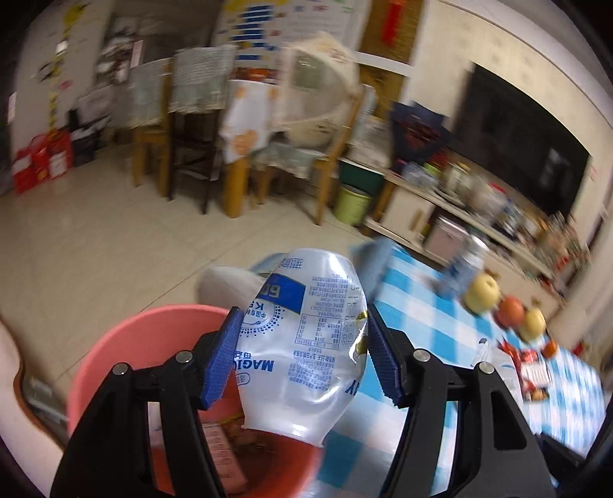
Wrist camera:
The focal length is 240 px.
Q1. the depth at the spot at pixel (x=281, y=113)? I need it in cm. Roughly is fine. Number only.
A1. 97

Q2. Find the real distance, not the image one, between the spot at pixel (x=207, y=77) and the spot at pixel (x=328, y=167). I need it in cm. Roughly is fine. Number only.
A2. 82

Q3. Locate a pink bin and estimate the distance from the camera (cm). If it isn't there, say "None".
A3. (x=153, y=337), 19 centimetres

